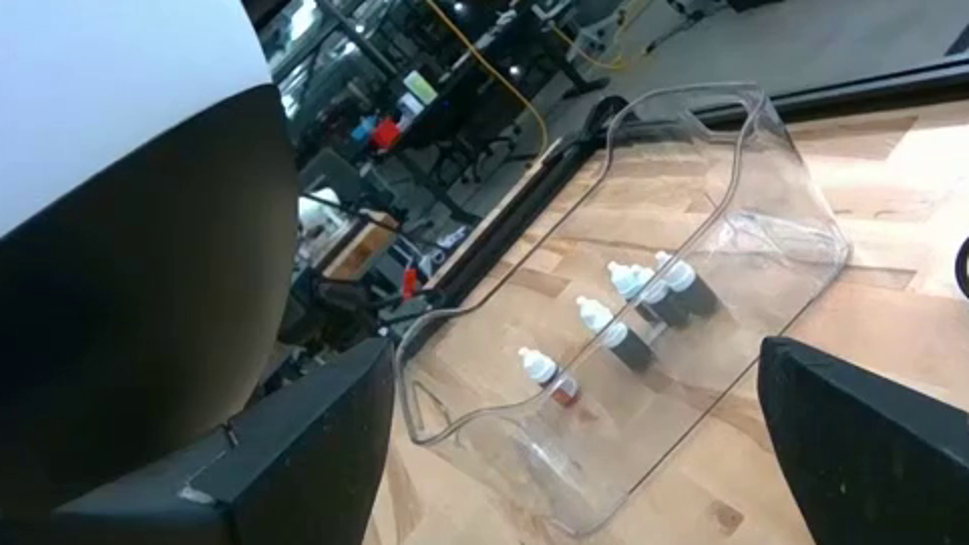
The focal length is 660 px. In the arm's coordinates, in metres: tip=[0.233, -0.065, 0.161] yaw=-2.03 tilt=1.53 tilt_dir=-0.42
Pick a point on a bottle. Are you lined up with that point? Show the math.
Bottle: pixel (628, 346)
Going straight down, the gripper lands: below the image
Gap right in the image ≈ -0.072 m
Gap up in the image ≈ 0.265 m
Image right, in the arm's axes = (cos(yaw), sin(yaw)) = (cos(-2.03), sin(-2.03)) = (-0.443, -0.896)
Image up, in the arm's axes = (-sin(yaw), cos(yaw)) = (0.896, -0.443)
Move = gap right × image right + gap up × image up = -0.072 × (-0.443, -0.896) + 0.265 × (0.896, -0.443) = (0.269, -0.053) m
Target = tip + move = (0.233, -0.065) + (0.269, -0.053) = (0.502, -0.118) m
Distance to move = √(0.269² + (-0.053)²) = 0.274 m
Lined up (within 0.02 m)? 0.274 ≥ 0.02, so no
